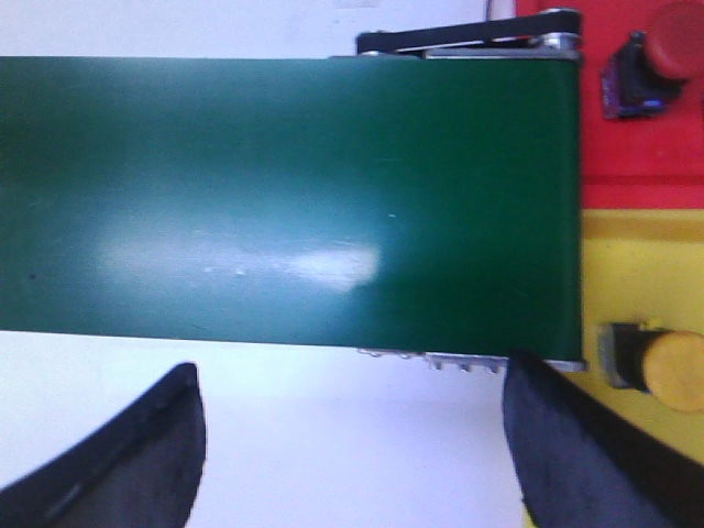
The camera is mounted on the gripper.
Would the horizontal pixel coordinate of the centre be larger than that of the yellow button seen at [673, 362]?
no

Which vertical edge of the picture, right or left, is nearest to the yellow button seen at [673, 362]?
right

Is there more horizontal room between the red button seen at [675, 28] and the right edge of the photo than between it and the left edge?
no

